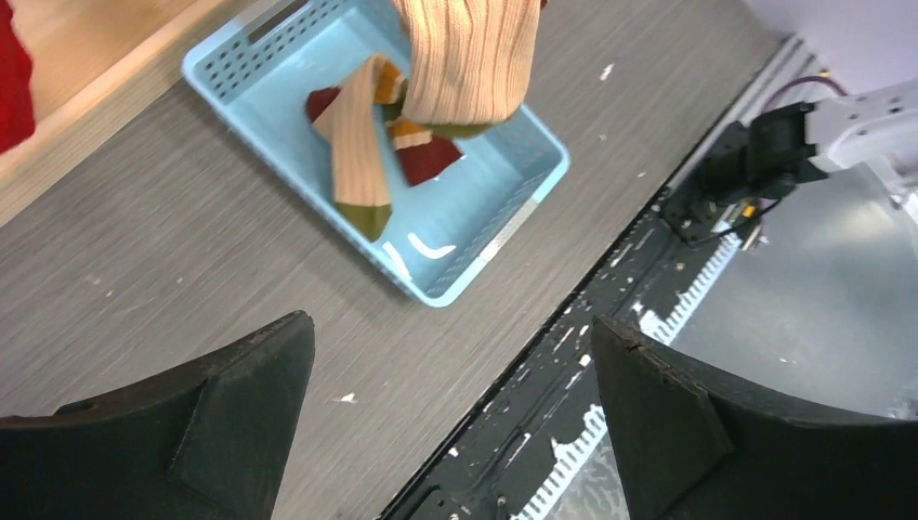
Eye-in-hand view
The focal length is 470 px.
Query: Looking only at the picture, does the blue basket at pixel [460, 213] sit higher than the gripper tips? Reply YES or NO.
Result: YES.
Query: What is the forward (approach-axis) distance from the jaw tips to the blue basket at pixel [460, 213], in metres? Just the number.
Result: 0.285
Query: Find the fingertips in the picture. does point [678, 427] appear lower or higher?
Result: Lower.
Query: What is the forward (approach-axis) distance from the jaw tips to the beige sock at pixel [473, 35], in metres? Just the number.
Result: 0.133
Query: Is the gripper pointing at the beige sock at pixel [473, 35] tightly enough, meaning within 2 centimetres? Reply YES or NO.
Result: NO.
